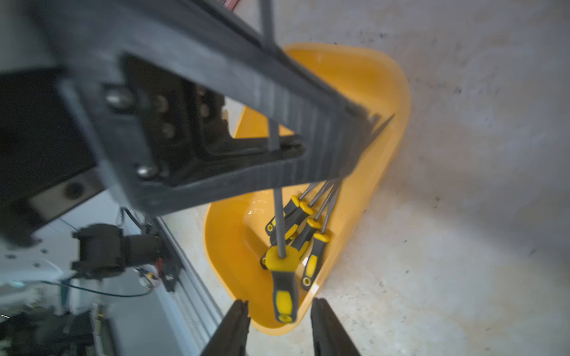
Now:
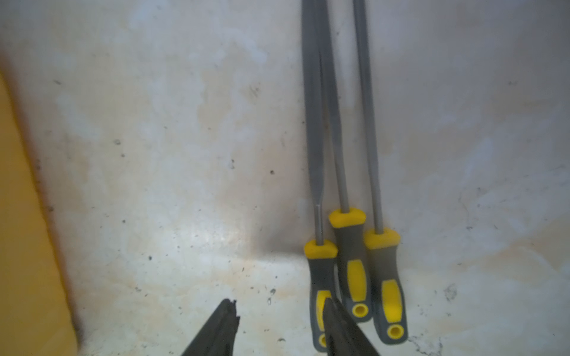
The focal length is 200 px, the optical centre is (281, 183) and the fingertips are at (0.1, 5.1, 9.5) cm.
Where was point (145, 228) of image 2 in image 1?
[418, 252]
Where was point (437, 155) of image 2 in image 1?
out of view
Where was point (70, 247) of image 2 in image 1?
[357, 235]
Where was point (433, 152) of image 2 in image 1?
out of view
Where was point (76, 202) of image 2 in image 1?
[381, 216]
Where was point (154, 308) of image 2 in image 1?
[383, 304]
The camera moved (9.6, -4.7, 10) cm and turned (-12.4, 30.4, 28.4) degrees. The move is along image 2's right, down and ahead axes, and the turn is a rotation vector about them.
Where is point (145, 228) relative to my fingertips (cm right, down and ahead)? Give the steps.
Same point in image 1: (418, 252)
Lens distortion: small
Corrected for the turn = (418, 252) rotated by (12.4, -30.4, -28.4) degrees = (300, 164)
Shift in x = 300 - 145 = 155 px
Pixels from centre = 300 - 281 = 19 px
Depth = (focal length * move right - pixels from centre * move ahead) / shift = (200 * 9.6 - 19 * 10) / 155 = (1920 - 190) / 155 = 1730 / 155 = 11.2 cm
Right of the camera ≈ -7.7 cm
Down from the camera ≈ 2.3 cm
From the fingertips = (right, down, depth) - fingertips = (-7.7, 2.3, 11.2) - (0.1, 5.1, 9.5) = (-7.8, -2.8, 1.7) cm
Between the fingers? no
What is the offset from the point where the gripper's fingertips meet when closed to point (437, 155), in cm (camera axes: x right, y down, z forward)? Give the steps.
Same point in image 1: out of view, so can't triangulate
Depth ≈ 9.3 cm
Right of the camera = (x - centre x) * depth / focal length = (437 - 281) * 9.3 / 200 = 7.3 cm
Down from the camera = (y - centre y) * depth / focal length = (155 - 183) * 9.3 / 200 = -1.3 cm
From the fingertips = (right, down, depth) - fingertips = (7.3, -1.3, 9.3) - (0.1, 5.1, 9.5) = (7.2, -6.4, -0.2) cm
Between the fingers? no
